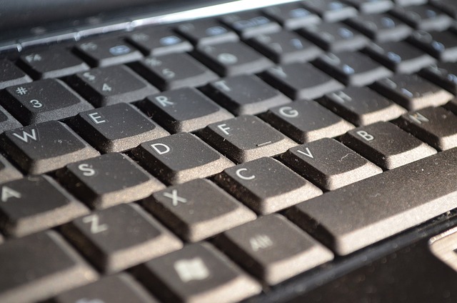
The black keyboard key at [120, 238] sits 0.191 m from the camera.
